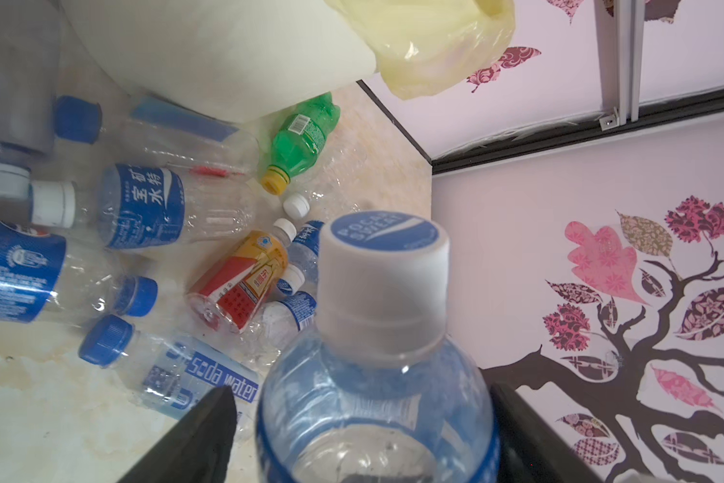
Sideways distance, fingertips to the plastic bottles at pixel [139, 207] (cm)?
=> Left: 16.3 cm
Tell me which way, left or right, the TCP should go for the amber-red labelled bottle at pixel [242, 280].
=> Left
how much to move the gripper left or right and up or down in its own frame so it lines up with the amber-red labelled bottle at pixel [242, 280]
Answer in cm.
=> Left: 10.9 cm / down: 10.3 cm
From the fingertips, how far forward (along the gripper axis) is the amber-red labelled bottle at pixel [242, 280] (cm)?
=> 19.8 cm
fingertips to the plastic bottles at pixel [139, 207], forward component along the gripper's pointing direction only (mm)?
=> 165 mm
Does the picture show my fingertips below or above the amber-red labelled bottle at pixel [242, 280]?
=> Below
